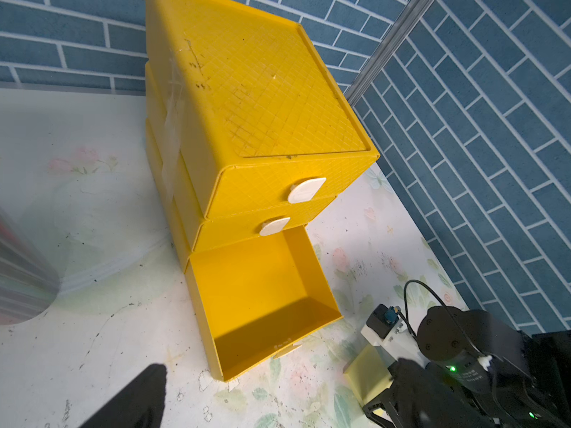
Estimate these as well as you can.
between pixel column 131, row 83 and pixel column 226, row 200 which is further from camera
Return JSON.
Answer:
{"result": "pixel column 131, row 83"}
From where this photo was taken, how far away is pixel column 372, row 70? Give it in m. Roughly is fine. Return JSON.
Answer:
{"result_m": 0.74}
From this vantage point, how far off is pixel column 418, row 244? Give it in m. Roughly is fine. Return JSON.
Answer:
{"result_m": 0.64}
Report the depth value at pixel column 304, row 398. Give it in m. Roughly is fine. Return JSON.
Answer:
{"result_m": 0.33}
Can you estimate how far pixel column 131, row 83 is from pixel column 372, row 70? Give it in m. Roughly is fine. Return JSON.
Answer:
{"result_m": 0.63}
Which has the larger depth value, pixel column 109, row 353 or pixel column 487, row 155? Return JSON.
Answer:
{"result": "pixel column 487, row 155"}
